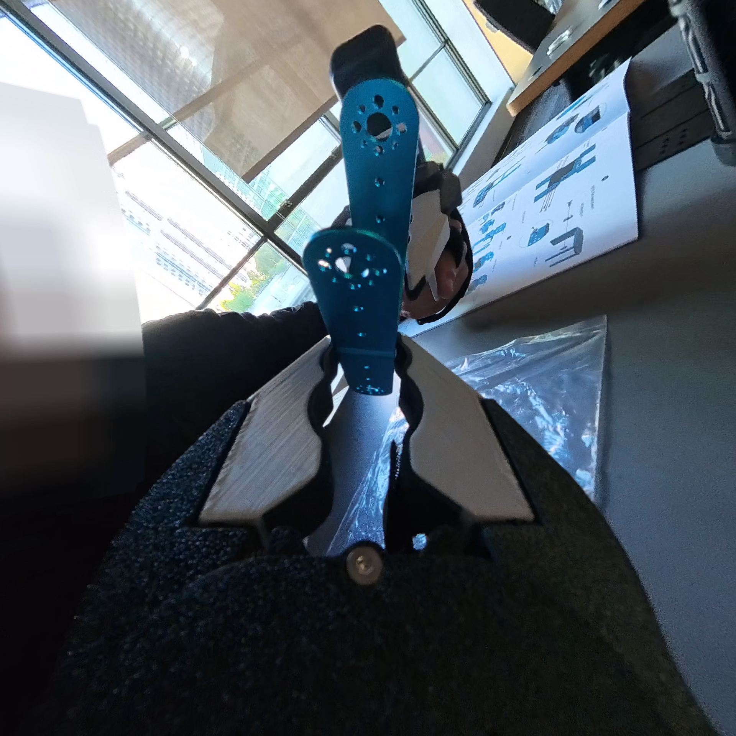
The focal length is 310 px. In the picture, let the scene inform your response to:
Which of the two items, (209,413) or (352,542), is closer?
(352,542)

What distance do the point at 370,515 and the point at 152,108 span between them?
251.6 centimetres

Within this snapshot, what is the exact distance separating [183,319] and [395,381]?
28.3 centimetres

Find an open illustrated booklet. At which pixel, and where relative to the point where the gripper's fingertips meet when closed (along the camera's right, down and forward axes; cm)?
(557, 191), offset (19.2, -16.3, 15.9)

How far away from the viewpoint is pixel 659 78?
0.301 metres

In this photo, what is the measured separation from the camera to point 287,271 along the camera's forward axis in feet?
7.154

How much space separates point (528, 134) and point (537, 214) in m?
3.748

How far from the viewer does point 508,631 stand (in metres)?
0.044

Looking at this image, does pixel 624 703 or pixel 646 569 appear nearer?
pixel 624 703

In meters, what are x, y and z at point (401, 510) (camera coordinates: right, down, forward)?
(0.023, 0.097, 0.211)

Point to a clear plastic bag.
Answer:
(538, 398)

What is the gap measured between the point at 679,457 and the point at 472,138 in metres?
4.165

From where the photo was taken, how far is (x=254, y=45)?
6.672ft

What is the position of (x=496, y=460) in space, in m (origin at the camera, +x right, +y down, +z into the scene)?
(0.031, 0.022, 0.074)

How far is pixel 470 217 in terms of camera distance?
45.0cm

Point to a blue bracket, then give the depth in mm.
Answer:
[358,303], 102 mm

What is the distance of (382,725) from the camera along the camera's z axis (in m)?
0.037

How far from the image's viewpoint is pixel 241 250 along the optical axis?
200.1 cm

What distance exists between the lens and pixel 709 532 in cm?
10.2

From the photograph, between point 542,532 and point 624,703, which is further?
point 542,532
